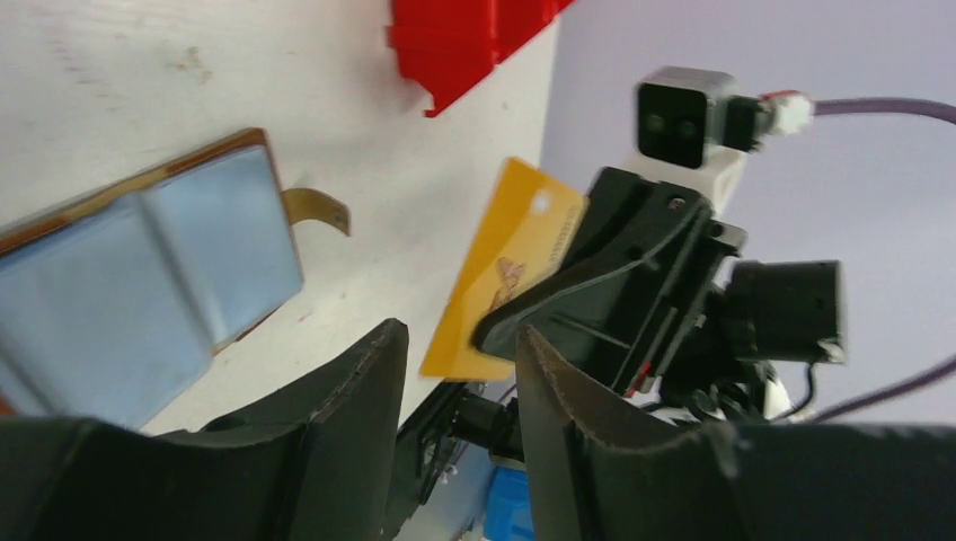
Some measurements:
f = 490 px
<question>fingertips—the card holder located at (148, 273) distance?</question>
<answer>Around 148 mm to the card holder located at (148, 273).</answer>
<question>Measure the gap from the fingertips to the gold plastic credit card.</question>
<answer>It's 61 mm.</answer>
